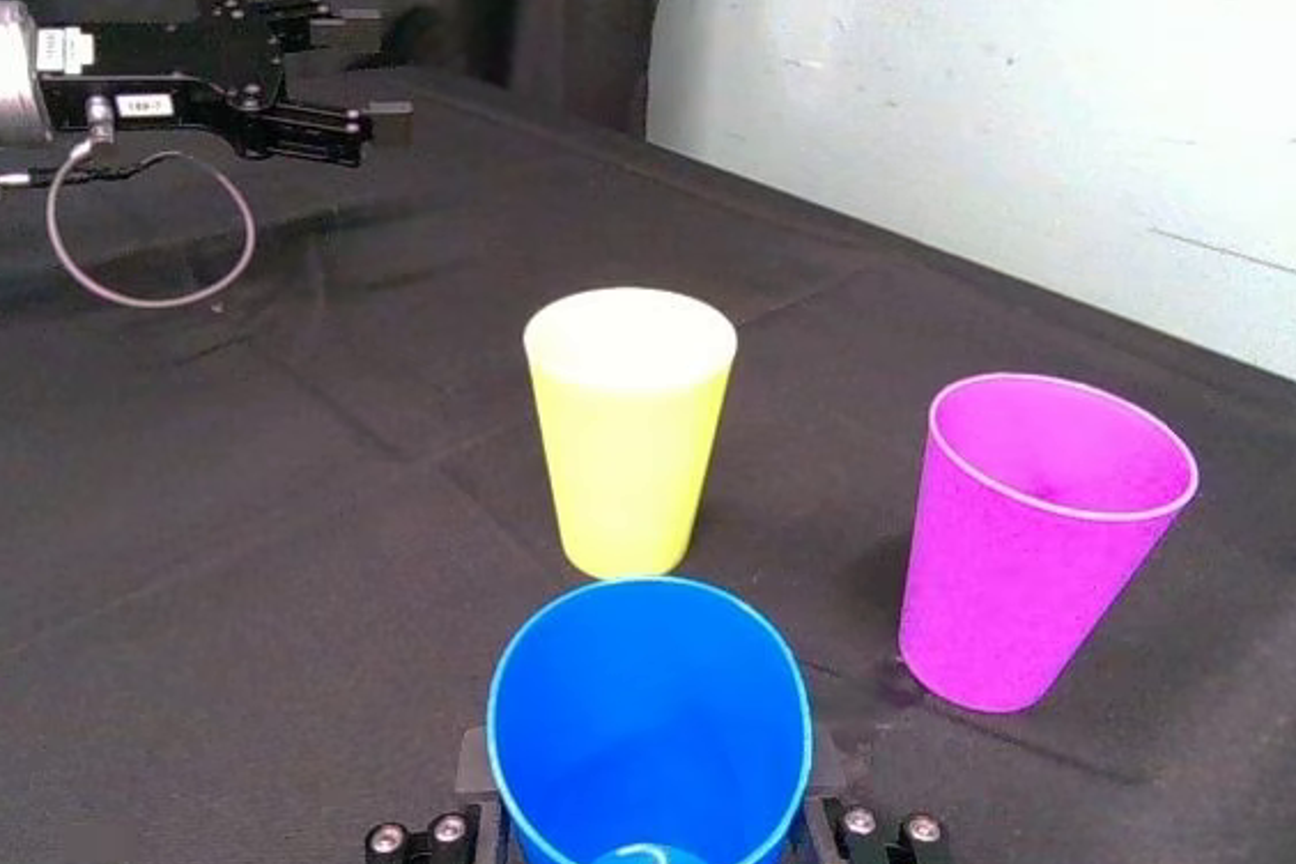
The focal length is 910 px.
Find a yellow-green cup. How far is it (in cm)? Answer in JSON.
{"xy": [628, 364], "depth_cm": 29.5}
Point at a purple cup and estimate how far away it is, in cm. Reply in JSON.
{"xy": [1055, 481], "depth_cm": 26.5}
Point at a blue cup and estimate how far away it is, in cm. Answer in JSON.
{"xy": [649, 704], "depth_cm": 18.8}
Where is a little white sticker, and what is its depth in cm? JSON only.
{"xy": [136, 106], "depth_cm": 38.0}
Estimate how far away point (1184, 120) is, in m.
0.63
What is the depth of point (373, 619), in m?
0.29
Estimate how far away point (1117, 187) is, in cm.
67.9
